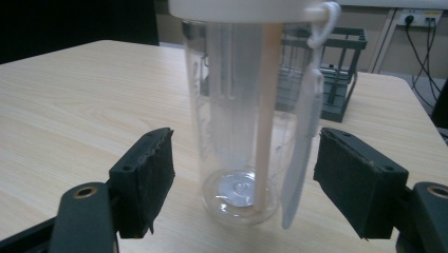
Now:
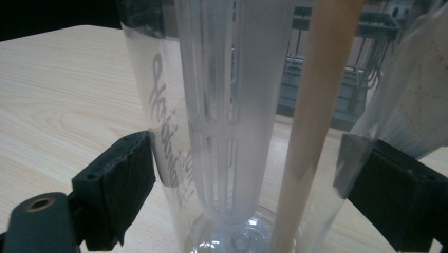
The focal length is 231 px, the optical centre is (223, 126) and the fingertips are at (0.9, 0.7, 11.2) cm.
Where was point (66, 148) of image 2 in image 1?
[110, 132]
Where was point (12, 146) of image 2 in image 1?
[71, 131]
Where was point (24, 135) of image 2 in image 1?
[78, 124]
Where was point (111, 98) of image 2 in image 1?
[138, 98]
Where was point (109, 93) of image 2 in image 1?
[135, 95]
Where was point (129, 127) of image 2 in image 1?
[155, 118]
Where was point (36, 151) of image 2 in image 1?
[89, 134]
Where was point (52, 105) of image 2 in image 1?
[93, 104]
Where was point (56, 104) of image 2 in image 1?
[96, 103]
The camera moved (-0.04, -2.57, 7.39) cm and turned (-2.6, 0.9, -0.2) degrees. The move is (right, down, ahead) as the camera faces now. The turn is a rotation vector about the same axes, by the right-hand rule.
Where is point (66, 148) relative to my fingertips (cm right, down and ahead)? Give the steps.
Match in image 1: (110, 132)
Lens distortion: small
With the camera's turn undone = (110, 132) rotated by (2.6, -0.9, 0.2) degrees = (105, 121)
Disparity in x = 105 - 66 = 39 px
Pixels from centre = 105 - 223 = -118 px
Depth = (focal length * move right - pixels from centre * move ahead) / disparity = (231 * (-0.04) - (-118) * 7.39) / 39 = (-9.24 - (-872.02)) / 39 = 862.78 / 39 = 22.1 cm
Right of the camera: about -15.3 cm
Down from the camera: about 2.1 cm
From the fingertips = (right, down, depth) - fingertips = (-15.3, 2.1, 22.1) - (0.9, 0.7, 11.2) = (-16.2, 1.4, 10.9) cm
Between the fingers? no
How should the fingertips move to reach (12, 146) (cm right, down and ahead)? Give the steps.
Match in image 1: (71, 131)
Lens distortion: small
With the camera's turn undone = (71, 131) rotated by (2.6, -0.9, 0.2) degrees = (66, 120)
Disparity in x = 66 - 12 = 54 px
Pixels from centre = 66 - 223 = -157 px
Depth = (focal length * move right - pixels from centre * move ahead) / disparity = (231 * (-0.04) - (-157) * 7.39) / 54 = (-9.24 - (-1160.23)) / 54 = 1150.99 / 54 = 21.3 cm
Right of the camera: about -19.7 cm
Down from the camera: about 1.8 cm
From the fingertips = (right, down, depth) - fingertips = (-19.7, 1.8, 21.3) - (0.9, 0.7, 11.2) = (-20.6, 1.1, 10.1) cm
Between the fingers? no
